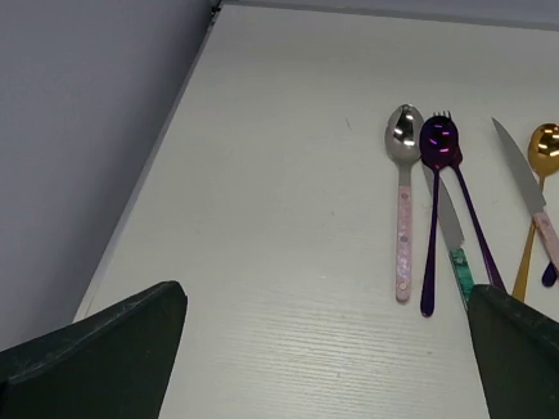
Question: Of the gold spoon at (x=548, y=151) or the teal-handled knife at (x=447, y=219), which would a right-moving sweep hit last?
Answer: the gold spoon

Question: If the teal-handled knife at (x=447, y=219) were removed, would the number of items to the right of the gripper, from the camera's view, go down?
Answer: yes

